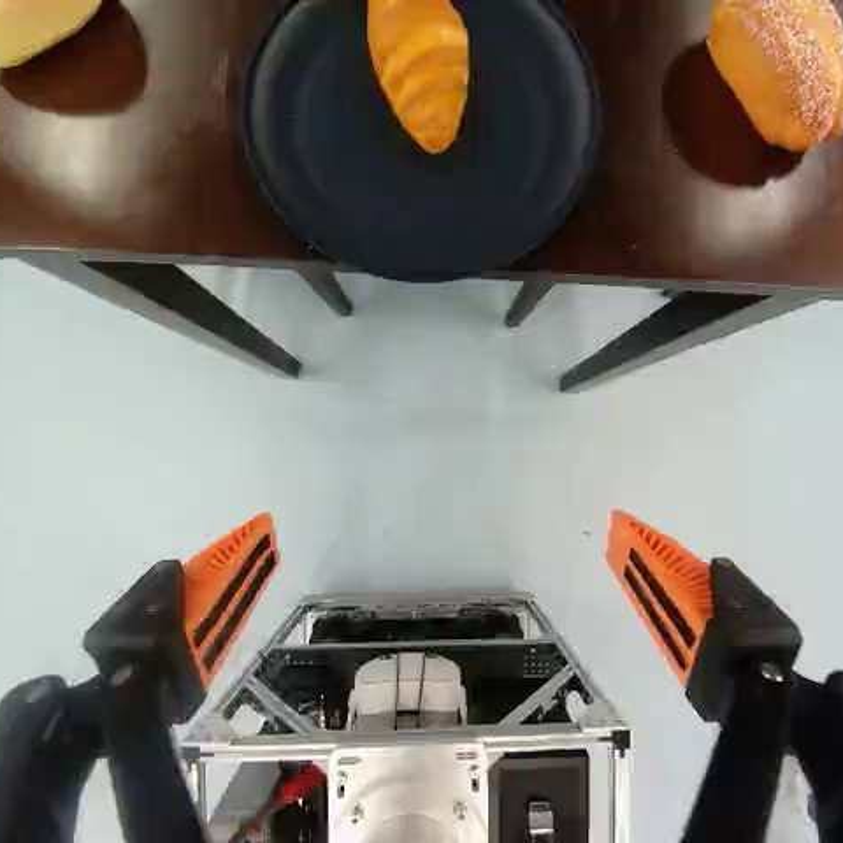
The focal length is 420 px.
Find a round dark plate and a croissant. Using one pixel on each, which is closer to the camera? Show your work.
Round dark plate: at (540, 167), depth: about 31.5 cm
Croissant: at (422, 72), depth: about 27.5 cm
Depths: 27.5 < 31.5
Closer: croissant
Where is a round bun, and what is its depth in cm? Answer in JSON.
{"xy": [18, 23], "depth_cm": 26.9}
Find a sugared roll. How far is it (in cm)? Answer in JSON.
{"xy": [792, 67], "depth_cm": 27.5}
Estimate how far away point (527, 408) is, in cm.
103.6
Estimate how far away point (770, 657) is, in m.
0.11
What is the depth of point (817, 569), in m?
1.05
